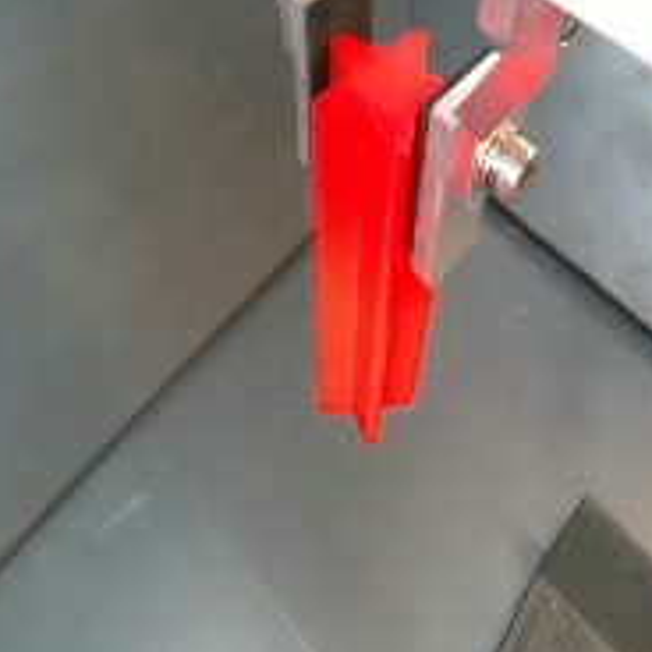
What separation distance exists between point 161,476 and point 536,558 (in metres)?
0.209

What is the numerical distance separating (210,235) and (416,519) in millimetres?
171

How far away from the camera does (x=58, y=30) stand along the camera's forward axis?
0.910 ft

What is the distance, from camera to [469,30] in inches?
15.10

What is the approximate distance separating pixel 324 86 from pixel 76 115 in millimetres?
199

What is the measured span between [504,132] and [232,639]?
0.787ft

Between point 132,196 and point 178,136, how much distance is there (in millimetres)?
37

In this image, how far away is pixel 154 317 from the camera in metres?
0.319

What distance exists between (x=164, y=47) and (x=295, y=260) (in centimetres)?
12.7

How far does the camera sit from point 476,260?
1.238 feet

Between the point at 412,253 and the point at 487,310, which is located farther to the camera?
the point at 487,310

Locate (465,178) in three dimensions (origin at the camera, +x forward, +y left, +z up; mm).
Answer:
(111, -28, 22)

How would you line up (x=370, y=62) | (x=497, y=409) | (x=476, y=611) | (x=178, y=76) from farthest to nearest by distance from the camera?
(x=497, y=409), (x=178, y=76), (x=476, y=611), (x=370, y=62)

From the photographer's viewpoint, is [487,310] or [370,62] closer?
[370,62]

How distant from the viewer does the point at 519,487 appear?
314mm

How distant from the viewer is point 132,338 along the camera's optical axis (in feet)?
1.027

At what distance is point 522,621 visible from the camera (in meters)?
0.280

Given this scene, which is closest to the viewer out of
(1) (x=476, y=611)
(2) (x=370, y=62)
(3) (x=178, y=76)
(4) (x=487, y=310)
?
(2) (x=370, y=62)

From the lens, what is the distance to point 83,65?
0.285 metres

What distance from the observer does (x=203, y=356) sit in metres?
0.343

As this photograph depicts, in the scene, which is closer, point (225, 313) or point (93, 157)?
point (93, 157)

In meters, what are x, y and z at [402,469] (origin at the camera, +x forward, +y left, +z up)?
(0.317, -0.044, -0.061)

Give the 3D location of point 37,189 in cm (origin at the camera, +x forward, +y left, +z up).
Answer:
(27.9, 14.4, 5.1)
